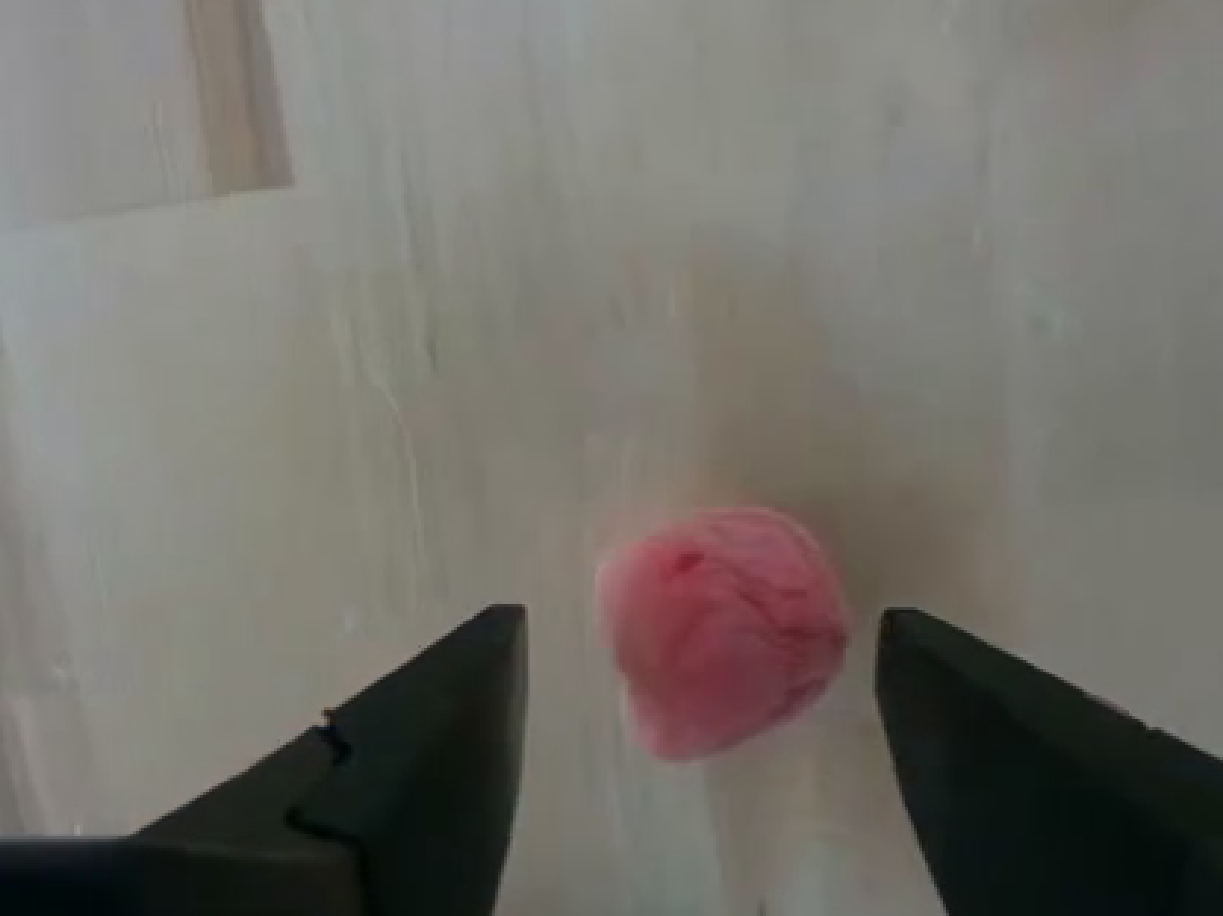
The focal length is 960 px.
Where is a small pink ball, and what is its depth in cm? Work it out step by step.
Pixel: (720, 628)
Edge pixels: (618, 659), (841, 593)
Size in the image = sqrt((841 - 618)^2 + (659 - 593)^2) = 233 px
True size: about 2.6 cm
Distance = focal length * true size / size in the image = 960 * 2.6 / 233 = 10.7 cm
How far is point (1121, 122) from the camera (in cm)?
11.3
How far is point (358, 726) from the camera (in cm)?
7.4
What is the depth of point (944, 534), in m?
0.12
